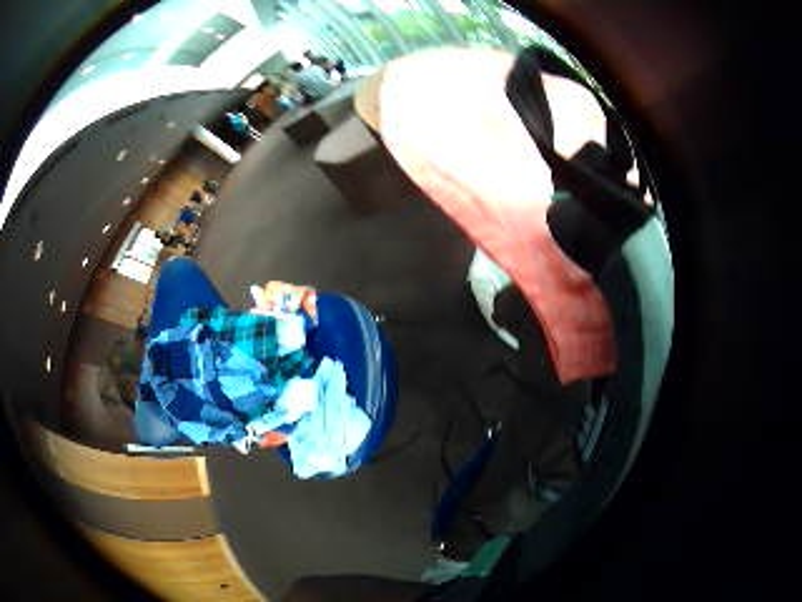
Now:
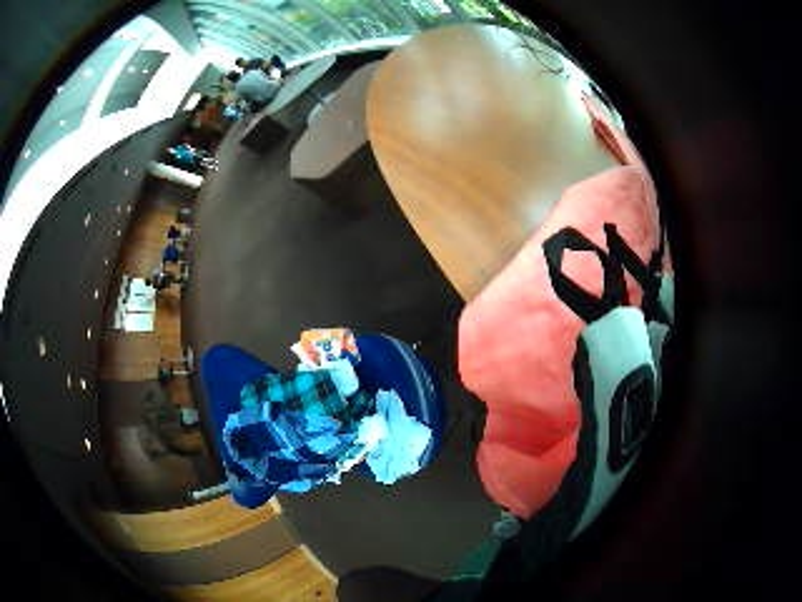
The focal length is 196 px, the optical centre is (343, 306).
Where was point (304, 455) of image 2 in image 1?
[213, 393]
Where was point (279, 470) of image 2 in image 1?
[184, 404]
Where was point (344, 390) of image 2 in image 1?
[285, 342]
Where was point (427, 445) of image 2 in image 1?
[362, 443]
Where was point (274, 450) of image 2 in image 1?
[186, 377]
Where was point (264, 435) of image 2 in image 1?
[184, 357]
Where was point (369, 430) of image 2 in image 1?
[296, 394]
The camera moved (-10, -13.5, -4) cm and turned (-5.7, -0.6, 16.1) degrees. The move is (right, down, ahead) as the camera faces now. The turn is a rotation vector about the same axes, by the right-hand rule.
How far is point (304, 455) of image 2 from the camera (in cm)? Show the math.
Same point in image 1: (213, 393)
Lens distortion: too large to triangulate
Depth by eye ≈ 35.5 cm
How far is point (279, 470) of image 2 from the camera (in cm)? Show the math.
Same point in image 1: (184, 404)
Lens distortion: too large to triangulate
Depth by eye ≈ 34.3 cm
